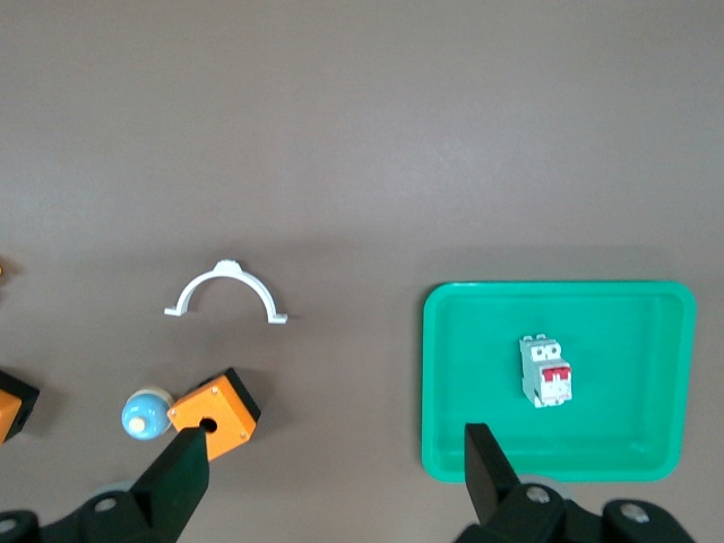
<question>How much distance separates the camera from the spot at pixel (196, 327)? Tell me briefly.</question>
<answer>That's 22.2 inches.</answer>
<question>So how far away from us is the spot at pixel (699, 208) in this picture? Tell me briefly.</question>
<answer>Maybe 21.1 inches.</answer>
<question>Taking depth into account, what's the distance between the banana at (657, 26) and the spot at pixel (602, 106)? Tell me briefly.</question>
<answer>I can't answer that: there isn't a banana in the photo.</answer>
